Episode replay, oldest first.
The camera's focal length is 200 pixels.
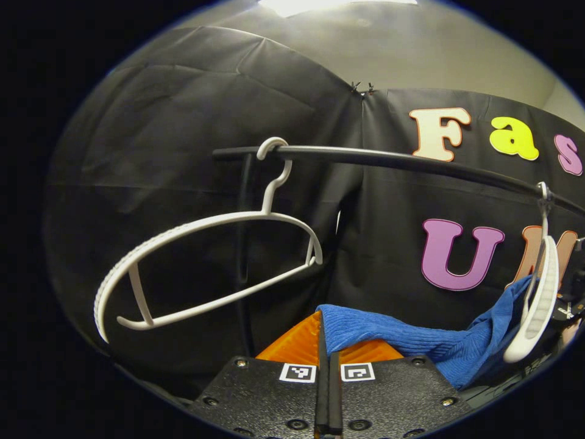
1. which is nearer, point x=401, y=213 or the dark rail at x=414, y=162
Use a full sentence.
Comparing point x=401, y=213 and the dark rail at x=414, y=162, the smaller distance from the camera belongs to the dark rail at x=414, y=162.
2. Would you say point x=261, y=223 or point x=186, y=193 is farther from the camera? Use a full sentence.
Between point x=261, y=223 and point x=186, y=193, the greater distance from the camera belongs to point x=261, y=223.
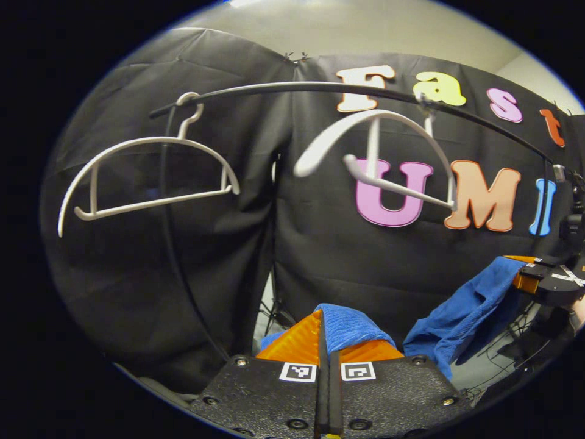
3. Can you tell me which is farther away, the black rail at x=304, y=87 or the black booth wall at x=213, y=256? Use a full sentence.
Between the black rail at x=304, y=87 and the black booth wall at x=213, y=256, the greater distance from the camera belongs to the black booth wall.
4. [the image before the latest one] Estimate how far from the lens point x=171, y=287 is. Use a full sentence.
From the lens, point x=171, y=287 is about 379 mm away.
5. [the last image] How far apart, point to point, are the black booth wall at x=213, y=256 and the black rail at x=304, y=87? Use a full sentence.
The black booth wall at x=213, y=256 and the black rail at x=304, y=87 sit about 627 mm from each other.
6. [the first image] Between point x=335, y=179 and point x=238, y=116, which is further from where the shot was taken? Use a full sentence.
Comparing how far point x=238, y=116 and point x=335, y=179 are from the camera, the farther is point x=335, y=179.
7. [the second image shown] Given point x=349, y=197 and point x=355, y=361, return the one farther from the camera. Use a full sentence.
Given point x=349, y=197 and point x=355, y=361, the farther one from the lens is point x=349, y=197.
